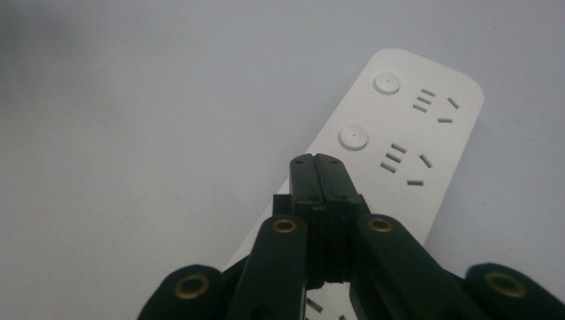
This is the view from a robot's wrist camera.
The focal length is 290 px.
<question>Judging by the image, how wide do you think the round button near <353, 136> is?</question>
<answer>1.4 centimetres</answer>
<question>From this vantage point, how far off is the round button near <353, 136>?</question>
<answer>14.8 centimetres</answer>
